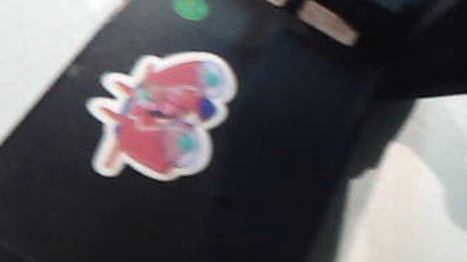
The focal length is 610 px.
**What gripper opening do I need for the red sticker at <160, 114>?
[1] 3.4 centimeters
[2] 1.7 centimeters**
[1]

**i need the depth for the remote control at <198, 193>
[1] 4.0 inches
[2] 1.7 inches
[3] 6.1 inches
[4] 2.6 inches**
[3]

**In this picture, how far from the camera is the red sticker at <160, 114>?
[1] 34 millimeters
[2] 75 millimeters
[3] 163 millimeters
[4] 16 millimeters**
[3]

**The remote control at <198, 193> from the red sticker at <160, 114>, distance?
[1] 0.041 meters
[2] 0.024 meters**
[2]

